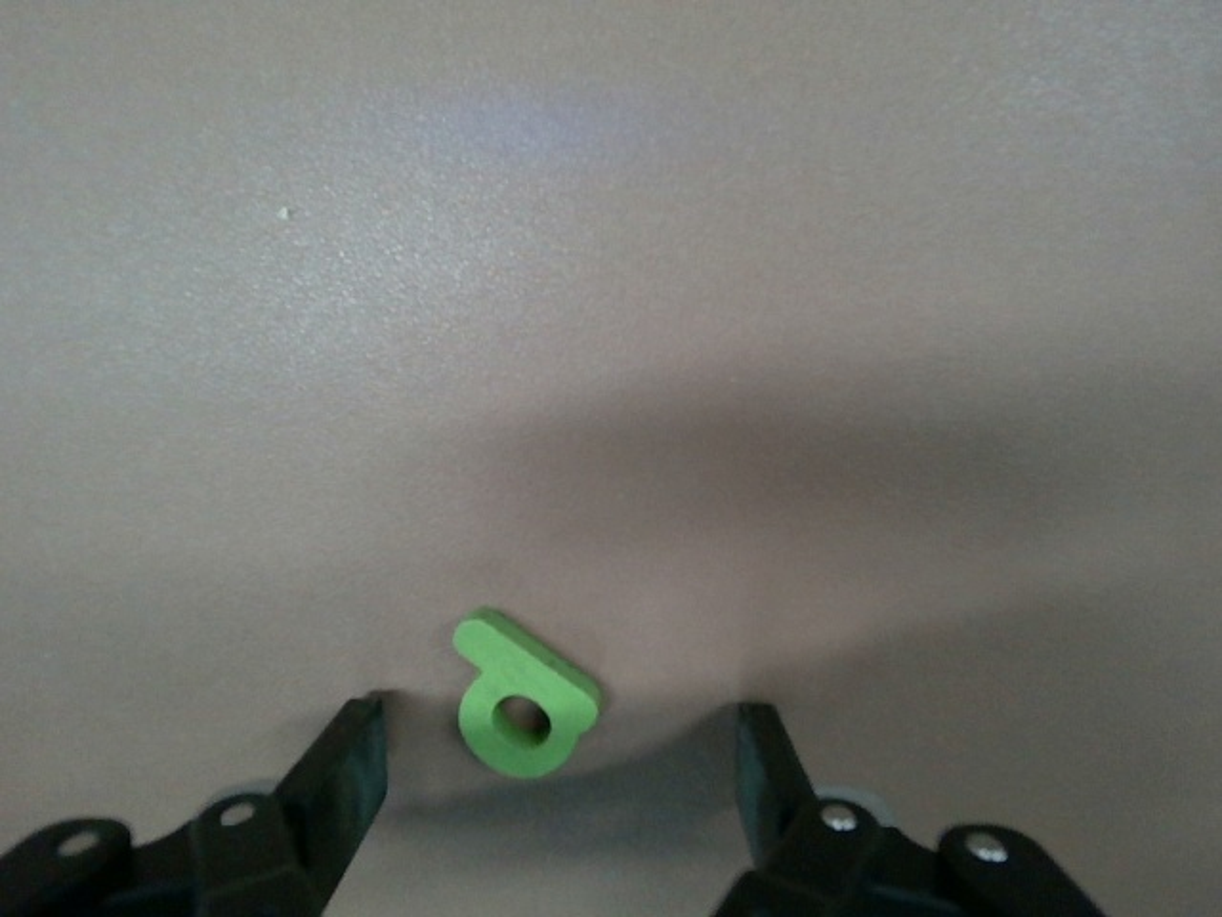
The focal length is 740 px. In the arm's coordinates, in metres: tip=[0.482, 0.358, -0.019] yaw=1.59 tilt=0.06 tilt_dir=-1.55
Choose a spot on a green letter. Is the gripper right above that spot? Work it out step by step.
Green letter: at (520, 694)
Going straight down, the gripper lands at: (567, 730)
Offset right in the image ≈ -0.008 m
Offset up in the image ≈ 0.015 m
Image right, in the arm's axes = (cos(yaw), sin(yaw)) = (cos(1.59), sin(1.59)) = (-0.019, 1.000)
Image up, in the arm's axes = (-sin(yaw), cos(yaw)) = (-1.000, -0.019)
Move = offset right × image right + offset up × image up = -0.008 × (-0.019, 1.000) + 0.015 × (-1.000, -0.019) = (-0.015, -0.008) m
Target = tip + move = (0.482, 0.358) + (-0.015, -0.008) = (0.467, 0.350) m
Distance to move = √((-0.015)² + (-0.008)²) = 0.017 m
Lined up (within 0.02 m)? 0.017 < 0.02, so yes
